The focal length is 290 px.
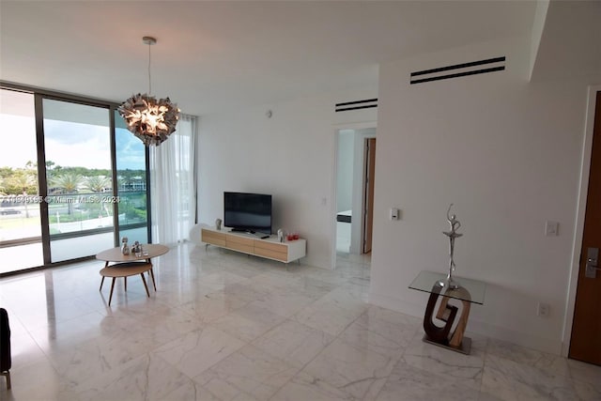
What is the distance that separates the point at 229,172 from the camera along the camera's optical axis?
6.20 metres

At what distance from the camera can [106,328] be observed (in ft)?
9.87

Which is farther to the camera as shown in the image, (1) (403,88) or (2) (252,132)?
(2) (252,132)

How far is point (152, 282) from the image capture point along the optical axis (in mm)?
4160

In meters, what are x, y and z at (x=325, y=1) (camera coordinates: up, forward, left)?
(1.46, 2.14, -0.18)

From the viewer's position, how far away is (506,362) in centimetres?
253

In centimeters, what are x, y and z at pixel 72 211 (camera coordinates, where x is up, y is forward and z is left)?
(-20, 512, 398)

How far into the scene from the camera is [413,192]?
3.28 meters

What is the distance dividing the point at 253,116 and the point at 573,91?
15.2 ft

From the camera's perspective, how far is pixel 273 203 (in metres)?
5.53

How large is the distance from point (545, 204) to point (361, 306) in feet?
7.07

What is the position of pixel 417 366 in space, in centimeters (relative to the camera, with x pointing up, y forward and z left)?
(-141, 248, -99)

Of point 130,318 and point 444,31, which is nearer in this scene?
point 444,31

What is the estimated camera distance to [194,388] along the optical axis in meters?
2.20

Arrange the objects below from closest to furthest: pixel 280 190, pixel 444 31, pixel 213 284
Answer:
pixel 444 31 → pixel 213 284 → pixel 280 190

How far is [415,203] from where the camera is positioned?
3.27m

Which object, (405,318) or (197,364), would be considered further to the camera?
(405,318)

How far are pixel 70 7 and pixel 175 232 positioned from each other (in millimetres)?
4859

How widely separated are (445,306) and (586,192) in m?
1.53

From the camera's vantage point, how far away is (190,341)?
2.80m

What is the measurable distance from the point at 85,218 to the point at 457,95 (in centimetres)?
610

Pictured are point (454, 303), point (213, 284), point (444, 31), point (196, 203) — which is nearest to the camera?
point (444, 31)

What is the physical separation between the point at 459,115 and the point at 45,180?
600cm
